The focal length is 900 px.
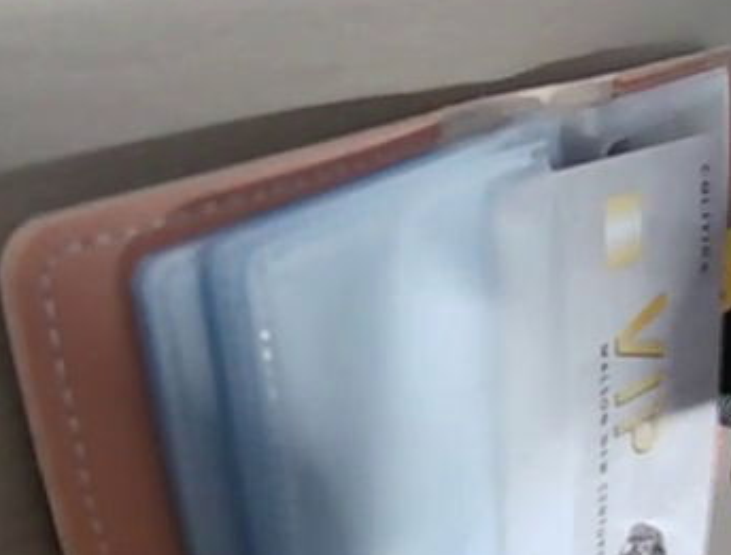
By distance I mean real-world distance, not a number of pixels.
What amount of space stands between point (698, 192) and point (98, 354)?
0.339ft

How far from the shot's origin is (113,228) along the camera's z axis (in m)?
0.079

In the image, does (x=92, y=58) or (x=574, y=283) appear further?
(x=574, y=283)

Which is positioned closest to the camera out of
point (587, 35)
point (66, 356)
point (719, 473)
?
point (66, 356)

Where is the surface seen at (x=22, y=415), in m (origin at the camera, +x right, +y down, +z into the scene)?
(-0.033, 0.014, 0.081)

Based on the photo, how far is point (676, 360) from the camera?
0.478ft

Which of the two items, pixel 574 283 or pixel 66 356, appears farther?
pixel 574 283

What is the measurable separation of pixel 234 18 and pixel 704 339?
0.334 ft

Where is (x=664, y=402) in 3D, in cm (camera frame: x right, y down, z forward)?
(5.1, 2.2, 14.6)

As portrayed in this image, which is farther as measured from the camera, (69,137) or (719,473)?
(719,473)

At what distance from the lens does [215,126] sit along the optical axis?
9.3 centimetres

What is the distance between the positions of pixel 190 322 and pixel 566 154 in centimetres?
6.3

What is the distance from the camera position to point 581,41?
0.141 meters

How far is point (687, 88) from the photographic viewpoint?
149 millimetres

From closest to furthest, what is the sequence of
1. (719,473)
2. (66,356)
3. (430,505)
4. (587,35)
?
(66,356), (430,505), (587,35), (719,473)

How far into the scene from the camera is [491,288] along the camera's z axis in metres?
0.111

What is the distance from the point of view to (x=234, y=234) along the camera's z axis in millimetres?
84

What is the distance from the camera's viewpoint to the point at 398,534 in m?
0.105

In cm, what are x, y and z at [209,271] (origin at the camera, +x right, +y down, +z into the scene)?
(-1.4, -0.1, 8.2)

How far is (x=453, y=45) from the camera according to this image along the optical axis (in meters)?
0.118

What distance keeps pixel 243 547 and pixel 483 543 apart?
4.0cm

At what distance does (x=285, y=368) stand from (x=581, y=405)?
2.22 inches
